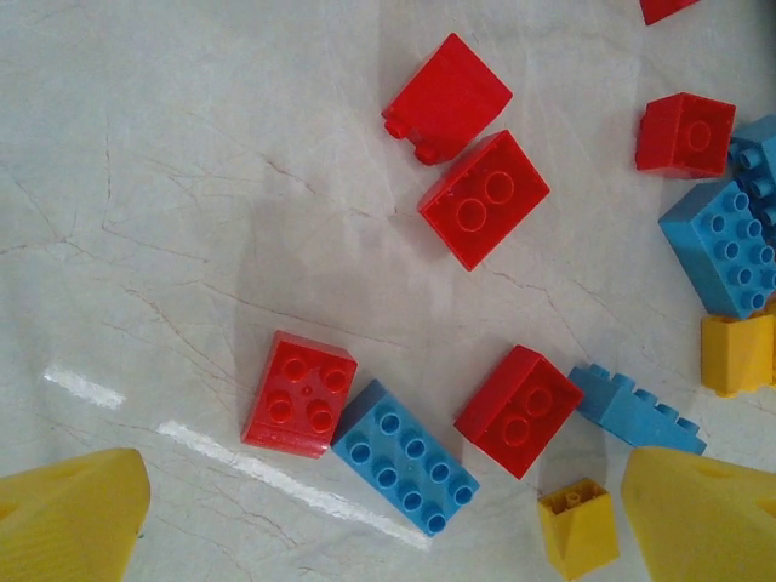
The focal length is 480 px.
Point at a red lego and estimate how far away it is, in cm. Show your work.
Position in the image: (300, 394)
Edge pixels: (284, 451), (318, 342)
Span in pixels = sqrt((318 - 284)^2 + (451 - 342)^2) = 114 px
Actual span ≈ 4.5 cm
Depth = focal length * actual span / span in pixels = 480 * 4.5 / 114 = 18.9 cm
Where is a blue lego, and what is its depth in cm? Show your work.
Position in the image: (406, 458)
Edge pixels: (374, 488), (428, 434)
Span in pixels = sqrt((428 - 374)^2 + (488 - 434)^2) = 76 px
Actual span ≈ 3.0 cm
Depth = focal length * actual span / span in pixels = 480 * 3.0 / 76 = 18.9 cm
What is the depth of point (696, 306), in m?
0.251
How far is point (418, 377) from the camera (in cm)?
21.2
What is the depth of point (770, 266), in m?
0.235
